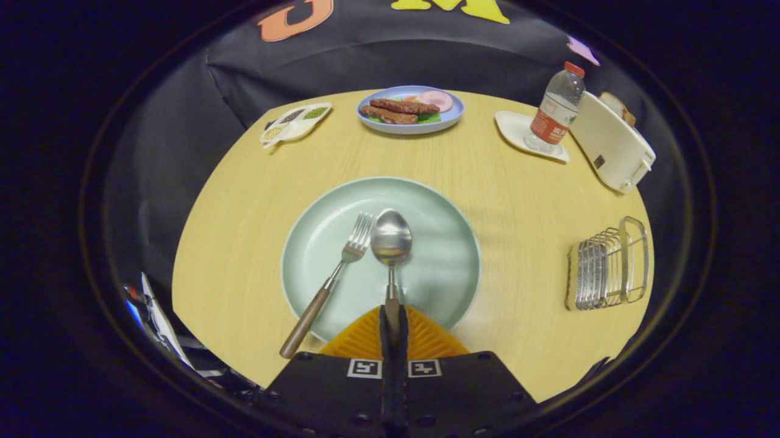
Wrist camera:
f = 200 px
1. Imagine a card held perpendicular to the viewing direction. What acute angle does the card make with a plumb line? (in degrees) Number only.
62
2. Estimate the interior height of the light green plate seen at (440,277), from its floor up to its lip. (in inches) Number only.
0.9
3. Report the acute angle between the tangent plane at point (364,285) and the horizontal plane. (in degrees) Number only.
1
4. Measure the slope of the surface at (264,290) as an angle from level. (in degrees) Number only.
0
